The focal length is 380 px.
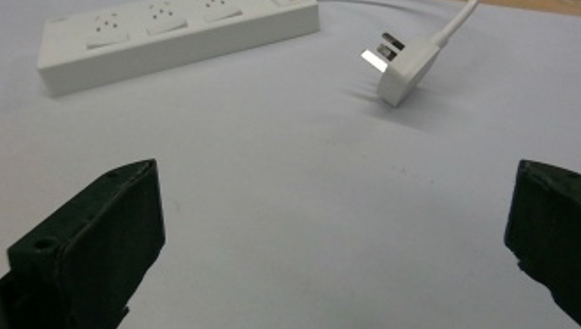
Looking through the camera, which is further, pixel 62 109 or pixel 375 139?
pixel 62 109

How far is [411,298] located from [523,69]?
0.198m

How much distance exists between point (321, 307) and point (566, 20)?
32.1 cm

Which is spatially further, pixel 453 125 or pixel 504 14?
pixel 504 14

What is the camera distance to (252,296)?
0.158m

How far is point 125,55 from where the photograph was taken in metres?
0.275

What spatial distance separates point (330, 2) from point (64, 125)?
0.253 metres

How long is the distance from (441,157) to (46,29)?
12.30 inches

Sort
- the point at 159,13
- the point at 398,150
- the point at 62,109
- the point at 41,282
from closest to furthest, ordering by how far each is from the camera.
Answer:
the point at 41,282
the point at 398,150
the point at 62,109
the point at 159,13

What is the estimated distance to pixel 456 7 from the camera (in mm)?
339

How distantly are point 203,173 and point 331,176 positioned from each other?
2.75 inches

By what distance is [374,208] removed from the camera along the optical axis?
185 mm

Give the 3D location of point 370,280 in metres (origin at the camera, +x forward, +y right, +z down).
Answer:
(0.159, 0.033, 0.048)

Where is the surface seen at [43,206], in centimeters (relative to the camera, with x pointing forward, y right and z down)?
(20.2, -12.9, 2.2)

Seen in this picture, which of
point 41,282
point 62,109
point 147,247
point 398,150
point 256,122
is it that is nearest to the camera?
point 41,282

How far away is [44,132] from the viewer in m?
0.247

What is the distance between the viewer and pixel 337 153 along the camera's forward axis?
0.702ft

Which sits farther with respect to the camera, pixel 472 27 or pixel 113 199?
pixel 472 27

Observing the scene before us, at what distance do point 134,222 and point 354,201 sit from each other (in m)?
0.127

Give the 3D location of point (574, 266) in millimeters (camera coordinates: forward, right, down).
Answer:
(76, 57, 21)

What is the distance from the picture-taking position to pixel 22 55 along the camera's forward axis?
32.8 cm

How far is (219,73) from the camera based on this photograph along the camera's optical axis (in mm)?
284

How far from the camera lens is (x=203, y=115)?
0.249 meters
